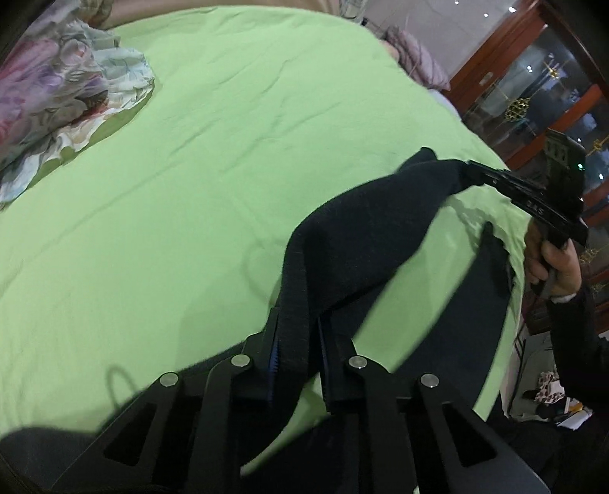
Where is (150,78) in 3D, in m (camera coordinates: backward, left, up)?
(-0.141, 0.140, 0.157)

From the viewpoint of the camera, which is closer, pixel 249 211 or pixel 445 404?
pixel 445 404

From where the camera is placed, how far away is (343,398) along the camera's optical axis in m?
0.06

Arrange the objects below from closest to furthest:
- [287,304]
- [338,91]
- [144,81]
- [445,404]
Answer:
[445,404], [287,304], [144,81], [338,91]

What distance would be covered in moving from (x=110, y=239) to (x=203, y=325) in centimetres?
10.4

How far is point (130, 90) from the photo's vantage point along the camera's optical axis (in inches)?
5.20

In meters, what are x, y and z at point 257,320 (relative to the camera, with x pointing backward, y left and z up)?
(-0.158, 0.033, -0.051)

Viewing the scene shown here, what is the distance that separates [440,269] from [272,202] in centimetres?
16.5

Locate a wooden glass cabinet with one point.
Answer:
(542, 93)

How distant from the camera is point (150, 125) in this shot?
0.17m

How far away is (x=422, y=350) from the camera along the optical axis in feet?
0.53

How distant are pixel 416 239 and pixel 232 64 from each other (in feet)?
0.96

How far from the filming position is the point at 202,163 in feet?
0.62

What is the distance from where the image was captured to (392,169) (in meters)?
0.23

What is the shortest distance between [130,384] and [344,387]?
151 millimetres

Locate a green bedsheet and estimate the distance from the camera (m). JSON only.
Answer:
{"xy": [197, 159], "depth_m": 0.189}

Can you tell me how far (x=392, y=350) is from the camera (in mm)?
158

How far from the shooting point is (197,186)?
0.594 ft

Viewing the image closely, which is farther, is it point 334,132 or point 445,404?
point 334,132
